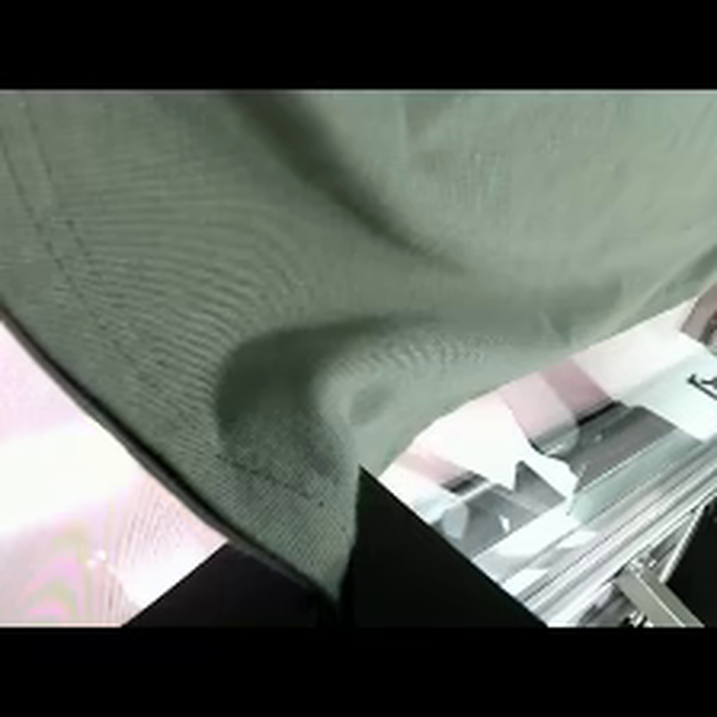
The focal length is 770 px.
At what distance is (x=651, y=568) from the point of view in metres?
0.584

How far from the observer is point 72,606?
0.629 feet

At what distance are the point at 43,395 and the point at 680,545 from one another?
604 mm

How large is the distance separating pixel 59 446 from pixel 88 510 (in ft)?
0.074

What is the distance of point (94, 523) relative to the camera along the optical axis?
0.181 meters

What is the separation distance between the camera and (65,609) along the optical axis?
191 mm

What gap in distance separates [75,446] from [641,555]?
19.45 inches

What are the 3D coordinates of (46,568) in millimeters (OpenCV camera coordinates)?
(-67, 46, 179)

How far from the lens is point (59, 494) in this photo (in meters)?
0.169

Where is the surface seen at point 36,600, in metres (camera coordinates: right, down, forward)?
(-0.071, 0.055, 0.183)

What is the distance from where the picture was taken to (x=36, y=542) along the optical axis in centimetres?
17.3

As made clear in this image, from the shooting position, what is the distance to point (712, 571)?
647 millimetres

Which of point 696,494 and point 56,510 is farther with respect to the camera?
point 696,494

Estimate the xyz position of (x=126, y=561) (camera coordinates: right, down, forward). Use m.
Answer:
(-0.053, 0.049, 0.196)

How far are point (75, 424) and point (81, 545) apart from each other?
1.46 inches

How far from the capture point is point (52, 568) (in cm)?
18.1

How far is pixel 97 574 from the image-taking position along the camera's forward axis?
0.628 feet

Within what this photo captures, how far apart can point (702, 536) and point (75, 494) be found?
1.996ft
